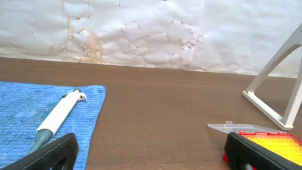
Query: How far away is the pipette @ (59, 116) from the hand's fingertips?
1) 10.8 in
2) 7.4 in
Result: 1
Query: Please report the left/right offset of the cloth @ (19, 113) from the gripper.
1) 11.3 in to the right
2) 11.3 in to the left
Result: 2
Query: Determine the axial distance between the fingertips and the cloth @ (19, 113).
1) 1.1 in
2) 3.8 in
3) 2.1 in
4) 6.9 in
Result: 4
